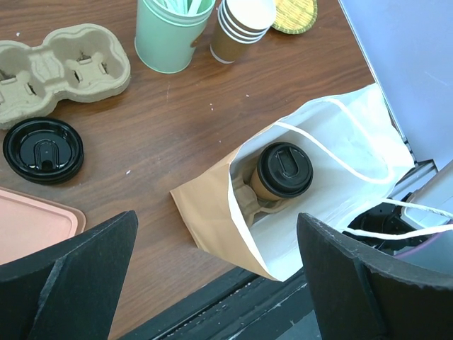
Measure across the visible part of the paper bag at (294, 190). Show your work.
Physical size ≈ 29.1 cm
Opposite edges: (205, 250), (391, 126)
Size in the image = √((391 − 205)² + (250 − 126)²) = 224 px
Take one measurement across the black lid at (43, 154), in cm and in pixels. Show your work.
Physical size ≈ 9.0 cm
Opposite edges: (43, 117), (43, 183)
Size in the image = 183 − 117 = 66 px
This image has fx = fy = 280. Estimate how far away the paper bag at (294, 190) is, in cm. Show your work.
Depth = focal length × physical size / size in the image = 280 × 29.1 / 224 = 36.4 cm
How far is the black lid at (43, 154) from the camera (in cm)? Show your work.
Depth = focal length × physical size / size in the image = 280 × 9.0 / 66 = 38.2 cm
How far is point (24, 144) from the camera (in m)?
0.366
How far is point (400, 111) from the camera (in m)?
0.750
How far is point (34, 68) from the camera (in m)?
0.372
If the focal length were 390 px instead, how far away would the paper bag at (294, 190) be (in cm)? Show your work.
Depth = focal length × physical size / size in the image = 390 × 29.1 / 224 = 50.7 cm
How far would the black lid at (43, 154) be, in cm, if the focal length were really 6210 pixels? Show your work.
Depth = focal length × physical size / size in the image = 6210 × 9.0 / 66 = 846.8 cm
